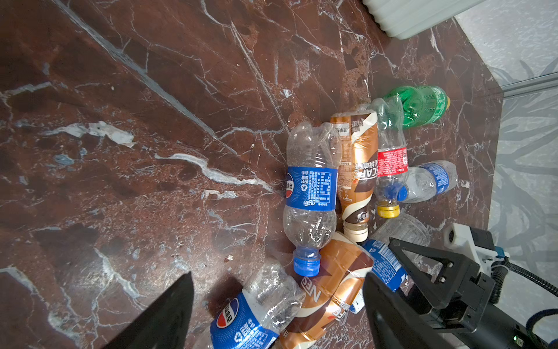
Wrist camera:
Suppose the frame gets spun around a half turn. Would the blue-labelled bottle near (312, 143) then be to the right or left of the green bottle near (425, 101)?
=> right
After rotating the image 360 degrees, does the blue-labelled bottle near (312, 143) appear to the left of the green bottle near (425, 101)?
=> yes
